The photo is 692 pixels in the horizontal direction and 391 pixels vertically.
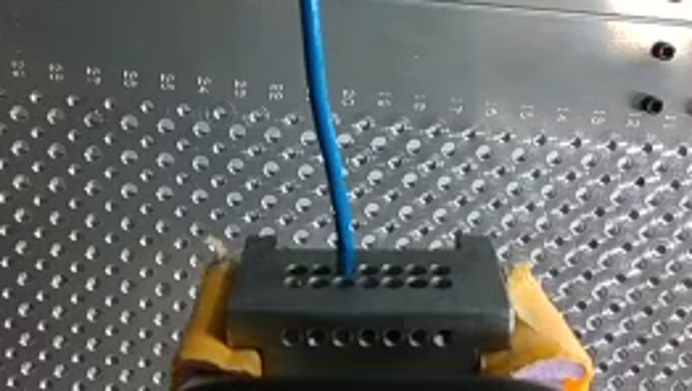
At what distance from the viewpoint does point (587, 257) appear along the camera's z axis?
1.540 feet

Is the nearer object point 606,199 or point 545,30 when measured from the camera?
point 545,30

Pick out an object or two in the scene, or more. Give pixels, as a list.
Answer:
- blue cable (315,80)
- grey perforated block (368,299)

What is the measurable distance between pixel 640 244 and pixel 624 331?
0.188 feet

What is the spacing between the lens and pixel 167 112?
1.449ft

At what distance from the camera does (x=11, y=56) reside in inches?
17.02

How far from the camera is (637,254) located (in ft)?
1.537

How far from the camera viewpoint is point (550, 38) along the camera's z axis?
0.428 meters

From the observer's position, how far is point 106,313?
481 millimetres

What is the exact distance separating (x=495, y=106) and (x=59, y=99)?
9.48 inches

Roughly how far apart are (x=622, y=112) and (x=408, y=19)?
13.1cm

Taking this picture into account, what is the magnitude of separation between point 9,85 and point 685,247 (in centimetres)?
39.5

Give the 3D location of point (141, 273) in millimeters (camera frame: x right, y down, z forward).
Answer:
(-121, 46, 474)

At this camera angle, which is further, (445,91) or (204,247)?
(204,247)

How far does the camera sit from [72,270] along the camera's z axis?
47.3 centimetres

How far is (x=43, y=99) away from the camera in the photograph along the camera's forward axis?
44.0 centimetres

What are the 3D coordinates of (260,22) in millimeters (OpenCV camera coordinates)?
(-46, -93, 426)

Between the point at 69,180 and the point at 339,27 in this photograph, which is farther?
the point at 69,180
